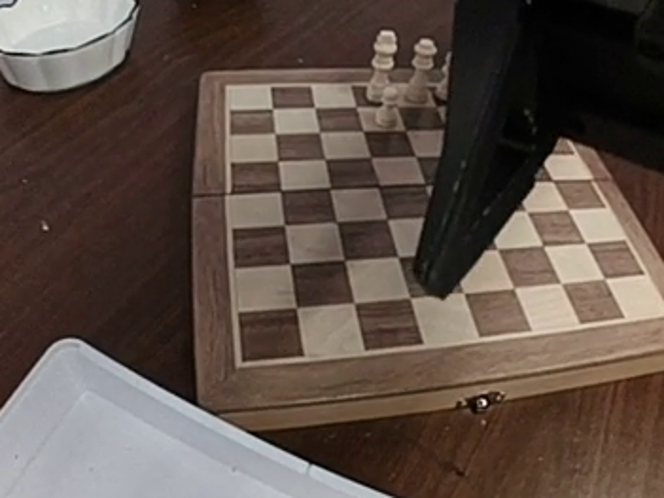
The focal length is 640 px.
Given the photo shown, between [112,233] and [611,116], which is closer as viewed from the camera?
[611,116]

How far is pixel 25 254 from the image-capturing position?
373 mm

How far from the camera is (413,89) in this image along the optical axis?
1.514 feet

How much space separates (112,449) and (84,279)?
115 mm

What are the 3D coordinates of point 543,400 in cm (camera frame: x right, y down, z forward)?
(11.3, 8.3, 32.4)

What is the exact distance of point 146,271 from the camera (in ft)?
1.220

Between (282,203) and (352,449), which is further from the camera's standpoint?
(282,203)

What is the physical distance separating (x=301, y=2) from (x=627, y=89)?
51.9 cm

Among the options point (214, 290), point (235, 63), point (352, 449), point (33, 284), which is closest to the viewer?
point (352, 449)

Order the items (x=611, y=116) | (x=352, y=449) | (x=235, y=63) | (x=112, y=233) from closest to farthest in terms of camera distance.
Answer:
(x=611, y=116), (x=352, y=449), (x=112, y=233), (x=235, y=63)

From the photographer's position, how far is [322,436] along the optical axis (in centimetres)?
30.7

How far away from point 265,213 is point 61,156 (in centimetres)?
17.9

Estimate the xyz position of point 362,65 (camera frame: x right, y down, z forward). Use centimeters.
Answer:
(2.4, -16.1, 54.5)

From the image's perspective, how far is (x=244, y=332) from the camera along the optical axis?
0.318 meters

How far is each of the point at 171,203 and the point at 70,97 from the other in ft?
0.536

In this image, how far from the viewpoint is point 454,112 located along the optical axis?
0.499ft

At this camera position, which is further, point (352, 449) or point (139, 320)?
point (139, 320)

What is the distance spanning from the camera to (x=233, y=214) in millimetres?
372

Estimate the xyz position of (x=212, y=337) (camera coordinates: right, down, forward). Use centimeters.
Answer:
(-6.0, 4.4, 31.4)

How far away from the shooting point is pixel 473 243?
0.546 ft

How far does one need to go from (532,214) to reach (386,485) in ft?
0.646

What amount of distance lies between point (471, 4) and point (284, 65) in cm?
40.3

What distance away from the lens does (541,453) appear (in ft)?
0.995
